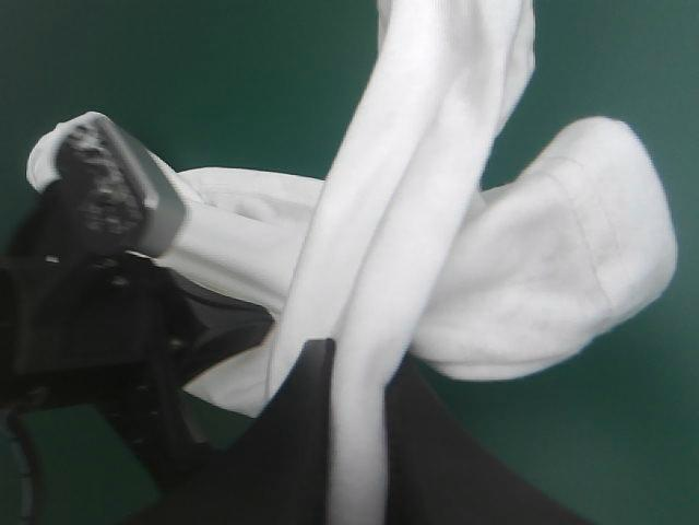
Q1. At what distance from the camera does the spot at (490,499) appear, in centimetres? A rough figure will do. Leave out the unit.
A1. 6

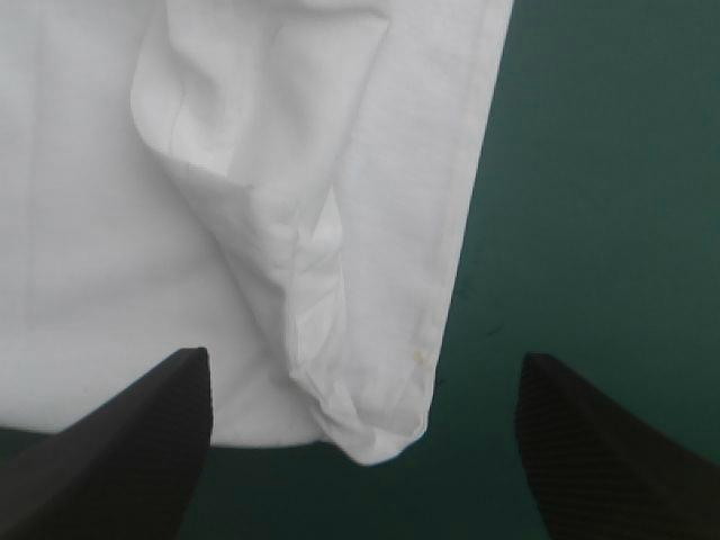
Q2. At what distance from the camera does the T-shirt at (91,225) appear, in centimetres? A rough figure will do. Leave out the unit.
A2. 20

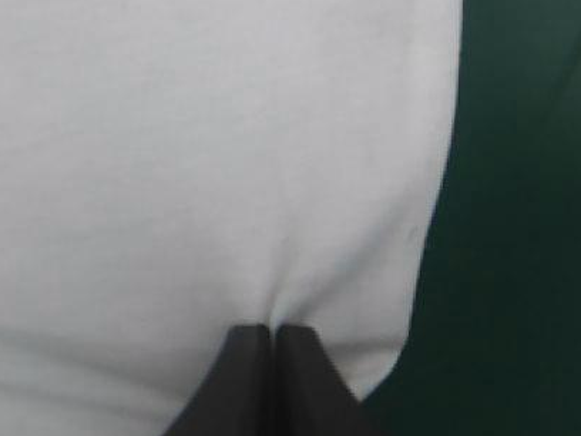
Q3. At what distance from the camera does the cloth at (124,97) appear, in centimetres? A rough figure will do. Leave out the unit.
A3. 13

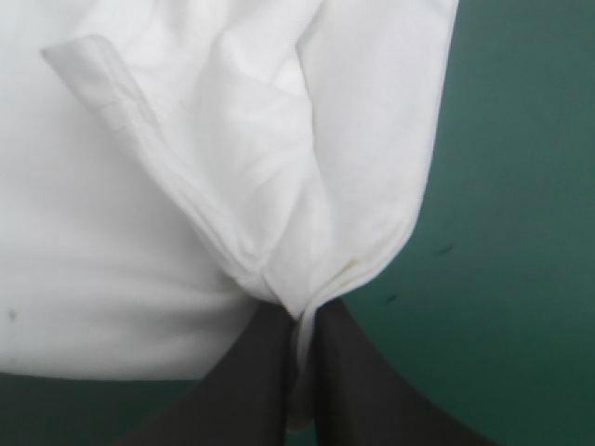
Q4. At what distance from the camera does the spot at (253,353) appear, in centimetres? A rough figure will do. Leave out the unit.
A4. 9

